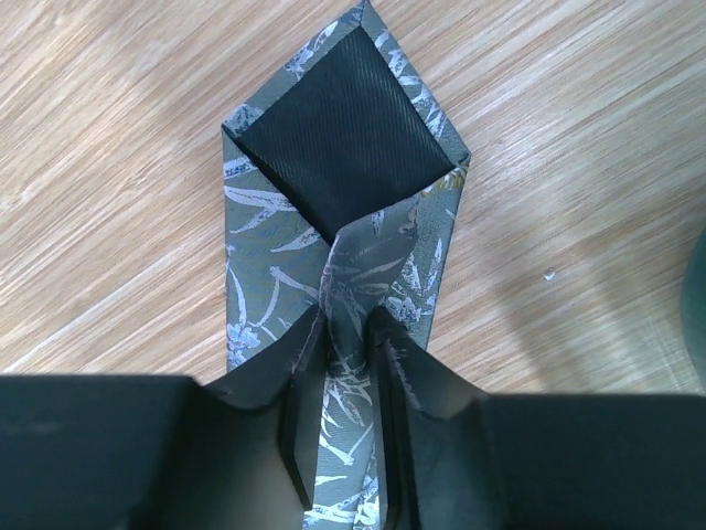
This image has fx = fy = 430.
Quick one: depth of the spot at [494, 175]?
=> approximately 13.7 cm
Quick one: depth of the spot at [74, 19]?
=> approximately 14.0 cm
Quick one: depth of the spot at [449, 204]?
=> approximately 14.0 cm
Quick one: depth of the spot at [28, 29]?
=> approximately 14.3 cm
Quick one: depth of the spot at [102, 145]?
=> approximately 15.0 cm
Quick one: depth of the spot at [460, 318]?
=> approximately 15.1 cm
